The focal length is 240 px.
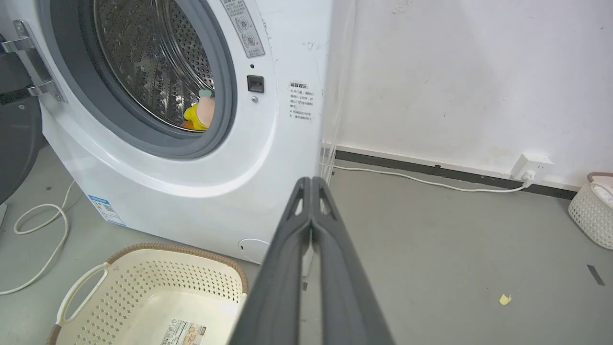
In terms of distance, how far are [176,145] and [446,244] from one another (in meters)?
0.755

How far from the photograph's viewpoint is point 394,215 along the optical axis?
76.0 cm

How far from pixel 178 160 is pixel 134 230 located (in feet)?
1.298

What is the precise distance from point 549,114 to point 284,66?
89.7 cm

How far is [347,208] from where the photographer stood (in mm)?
780

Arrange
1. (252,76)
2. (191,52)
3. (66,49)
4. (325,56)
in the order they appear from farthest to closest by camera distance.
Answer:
1. (191,52)
2. (66,49)
3. (252,76)
4. (325,56)

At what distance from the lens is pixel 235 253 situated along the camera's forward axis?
0.580 metres

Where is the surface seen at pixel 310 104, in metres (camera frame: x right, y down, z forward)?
(0.007, -0.080, 0.294)

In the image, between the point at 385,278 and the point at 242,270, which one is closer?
the point at 242,270

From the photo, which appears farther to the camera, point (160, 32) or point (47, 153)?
point (47, 153)

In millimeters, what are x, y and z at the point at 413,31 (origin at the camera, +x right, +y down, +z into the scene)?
(312, -392, 662)

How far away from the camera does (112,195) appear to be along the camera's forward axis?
1.850 ft

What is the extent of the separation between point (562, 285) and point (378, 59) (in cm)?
81.9

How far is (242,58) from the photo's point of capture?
0.302 metres

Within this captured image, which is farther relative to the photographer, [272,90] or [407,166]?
[407,166]

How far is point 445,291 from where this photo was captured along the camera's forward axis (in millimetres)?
580

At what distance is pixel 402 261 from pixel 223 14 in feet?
2.234

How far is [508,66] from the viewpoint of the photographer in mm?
654

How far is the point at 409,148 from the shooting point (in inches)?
34.30

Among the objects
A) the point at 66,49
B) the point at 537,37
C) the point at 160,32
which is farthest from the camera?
the point at 537,37

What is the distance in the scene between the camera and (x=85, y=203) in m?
0.751

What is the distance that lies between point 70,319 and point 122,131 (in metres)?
0.346

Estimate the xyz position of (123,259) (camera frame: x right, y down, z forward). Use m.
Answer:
(-0.374, 0.188, 0.470)
